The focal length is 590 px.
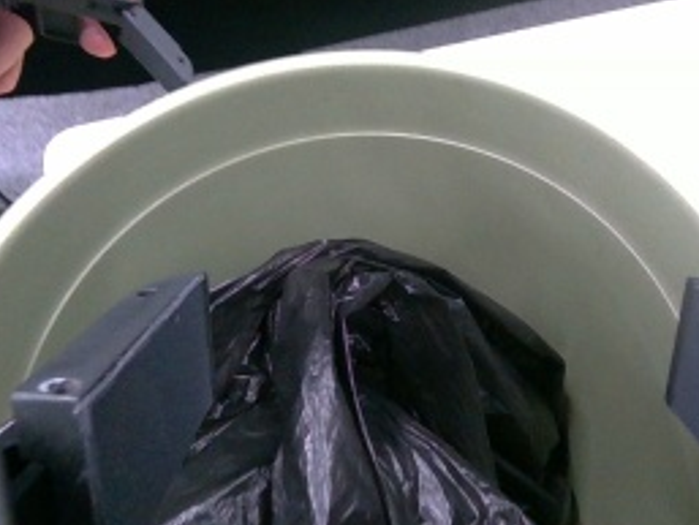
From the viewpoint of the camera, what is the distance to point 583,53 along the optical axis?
483mm

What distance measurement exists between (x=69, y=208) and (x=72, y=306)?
0.105 feet

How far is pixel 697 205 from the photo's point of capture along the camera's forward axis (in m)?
0.156

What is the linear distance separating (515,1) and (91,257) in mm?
1360

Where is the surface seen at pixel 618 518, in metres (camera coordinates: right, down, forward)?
(0.087, 0.082, 0.185)

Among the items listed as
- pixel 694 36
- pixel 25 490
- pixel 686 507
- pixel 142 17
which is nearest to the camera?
pixel 25 490

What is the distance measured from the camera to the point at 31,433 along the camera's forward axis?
6.8cm

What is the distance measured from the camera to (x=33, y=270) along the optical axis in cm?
17.8

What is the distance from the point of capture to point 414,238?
0.246m

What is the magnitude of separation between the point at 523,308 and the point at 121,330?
18.5 centimetres

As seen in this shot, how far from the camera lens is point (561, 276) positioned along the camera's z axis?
0.214m

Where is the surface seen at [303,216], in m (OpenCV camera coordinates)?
(-0.018, -0.018, 0.237)

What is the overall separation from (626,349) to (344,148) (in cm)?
12.2

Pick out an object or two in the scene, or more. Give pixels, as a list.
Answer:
- bag (352, 425)

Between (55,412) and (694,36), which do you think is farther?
(694,36)

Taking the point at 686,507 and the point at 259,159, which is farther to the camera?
the point at 259,159

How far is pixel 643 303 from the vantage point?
182mm

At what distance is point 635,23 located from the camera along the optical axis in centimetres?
49.9
